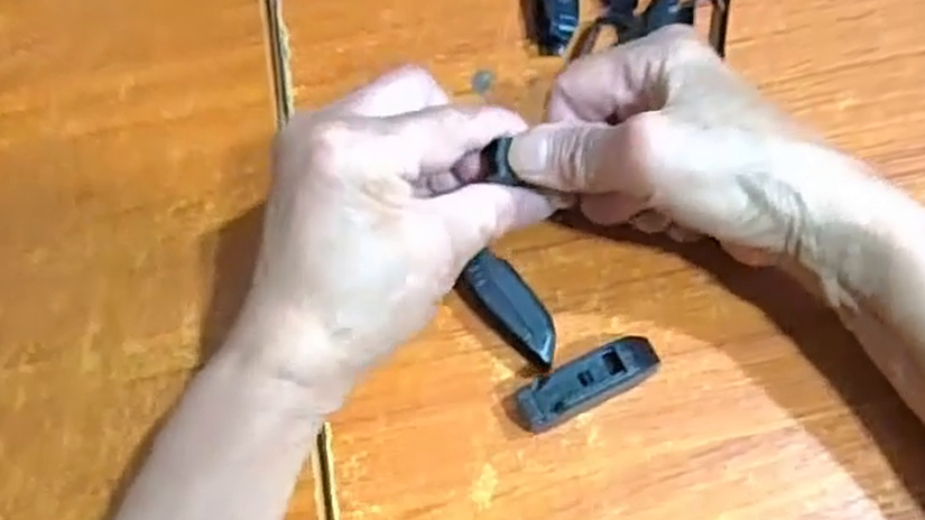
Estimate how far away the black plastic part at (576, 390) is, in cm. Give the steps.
Edges: (514, 417), (653, 348)
Actual span ≈ 5.8 cm
Span in pixels = √((653 − 514)² + (417 − 348)²) = 155 px
Focal length ≈ 880 px
Depth = focal length × actual span / span in pixels = 880 × 5.8 / 155 = 32.9 cm
